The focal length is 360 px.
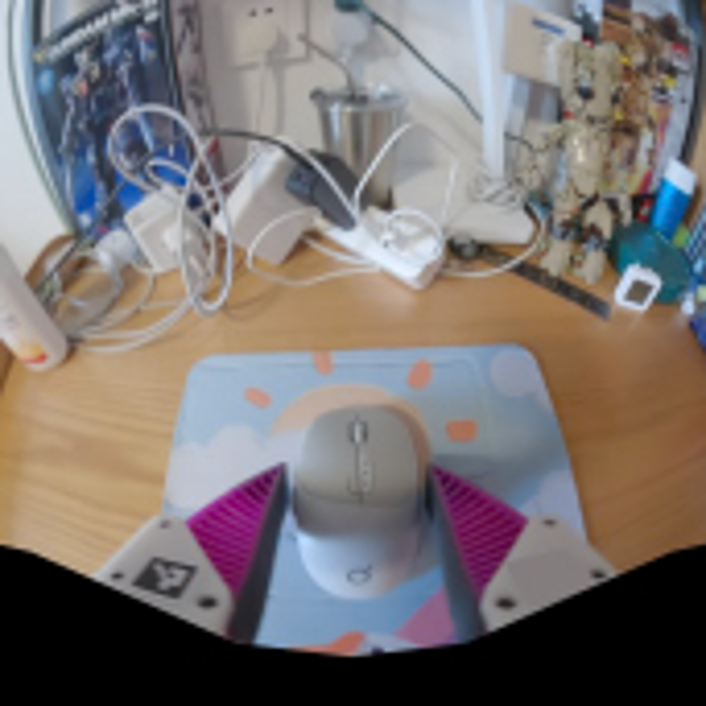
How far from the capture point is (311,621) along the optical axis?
0.515 feet

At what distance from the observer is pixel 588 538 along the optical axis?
173 mm

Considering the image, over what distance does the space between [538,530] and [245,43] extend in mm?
453

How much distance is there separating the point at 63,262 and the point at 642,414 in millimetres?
622

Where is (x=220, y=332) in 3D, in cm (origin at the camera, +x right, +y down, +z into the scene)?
(-10.8, -1.6, 28.1)

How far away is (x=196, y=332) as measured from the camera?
0.282m

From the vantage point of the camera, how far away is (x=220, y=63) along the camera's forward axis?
0.277 m

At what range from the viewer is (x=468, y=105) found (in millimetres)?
300

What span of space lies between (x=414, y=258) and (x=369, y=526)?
204mm

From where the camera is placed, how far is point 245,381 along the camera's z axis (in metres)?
0.252

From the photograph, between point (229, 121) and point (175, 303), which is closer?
point (175, 303)

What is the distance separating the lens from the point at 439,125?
356mm

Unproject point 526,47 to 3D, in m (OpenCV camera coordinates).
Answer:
(0.181, -0.309, 0.231)

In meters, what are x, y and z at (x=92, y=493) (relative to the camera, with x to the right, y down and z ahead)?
(-0.189, 0.107, 0.196)

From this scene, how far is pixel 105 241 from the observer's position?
0.346 meters

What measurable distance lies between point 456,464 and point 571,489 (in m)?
0.086

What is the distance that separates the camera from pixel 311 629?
15.4 cm

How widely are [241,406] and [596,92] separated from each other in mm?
415

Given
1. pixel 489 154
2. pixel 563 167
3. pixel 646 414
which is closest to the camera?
pixel 646 414

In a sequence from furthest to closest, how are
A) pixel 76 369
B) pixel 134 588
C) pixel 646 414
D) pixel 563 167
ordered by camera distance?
1. pixel 563 167
2. pixel 76 369
3. pixel 646 414
4. pixel 134 588

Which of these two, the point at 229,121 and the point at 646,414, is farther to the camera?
the point at 229,121

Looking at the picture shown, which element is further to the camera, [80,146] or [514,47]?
[80,146]

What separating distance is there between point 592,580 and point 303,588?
0.515ft
